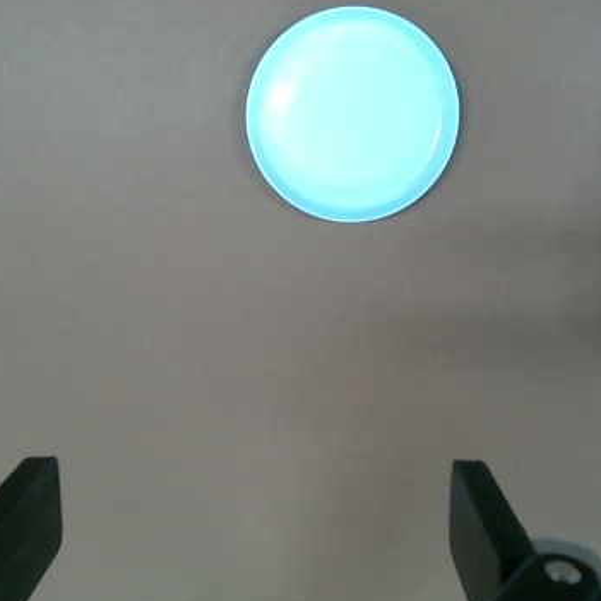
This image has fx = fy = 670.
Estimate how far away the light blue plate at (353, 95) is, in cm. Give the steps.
Real size ≈ 18.6 cm
Opposite edges: (352, 7), (352, 221)
Apparent size = 221 - 7 = 214 px
Distance from the camera = focal length * real size / apparent size = 670 * 18.6 / 214 = 58.2 cm
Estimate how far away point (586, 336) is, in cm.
61.4
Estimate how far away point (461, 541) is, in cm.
14.5
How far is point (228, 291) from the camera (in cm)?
63.5
